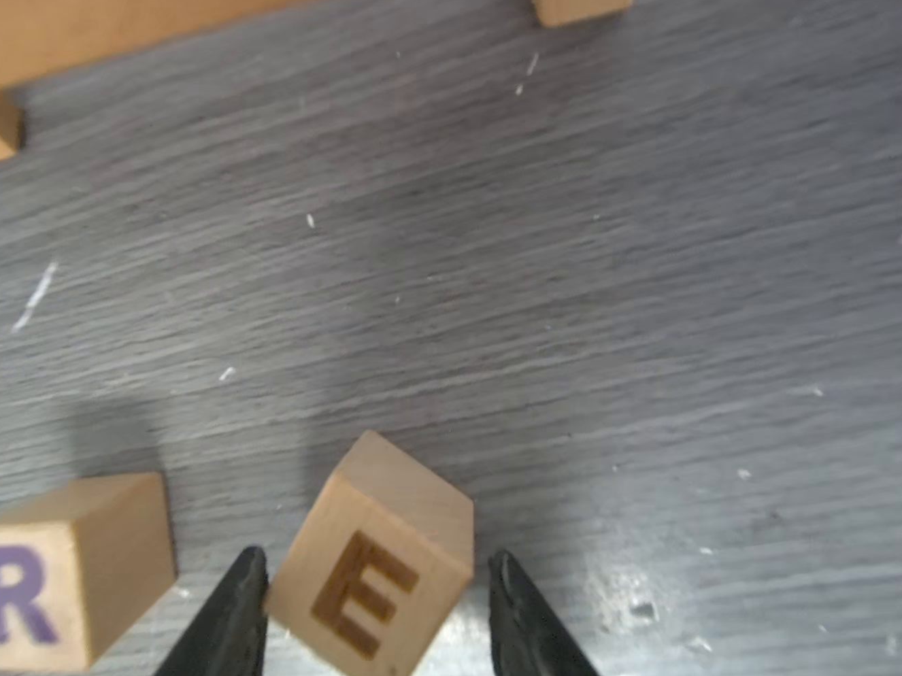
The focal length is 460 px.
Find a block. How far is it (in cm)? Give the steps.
Location: (373, 577)
Edge pixels: (305, 521), (450, 612)
Span in pixels = sqrt((450 - 305)^2 + (612 - 521)^2) = 171 px
Physical span ≈ 2.9 cm
Depth = focal length * physical span / span in pixels = 460 * 2.9 / 171 = 7.8 cm
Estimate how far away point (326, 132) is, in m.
0.112
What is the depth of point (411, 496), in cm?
9.2
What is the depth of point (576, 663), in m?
0.065
